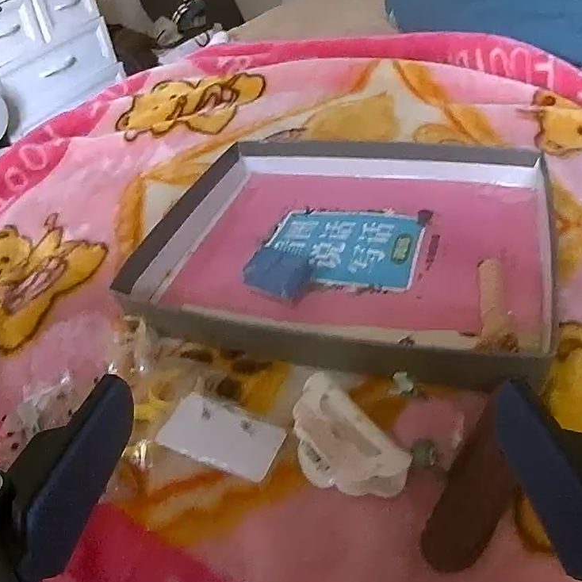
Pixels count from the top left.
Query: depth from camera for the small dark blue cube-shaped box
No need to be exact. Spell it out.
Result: Three hundred forty-three millimetres
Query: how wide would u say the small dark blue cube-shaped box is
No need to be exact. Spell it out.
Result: Forty-eight millimetres
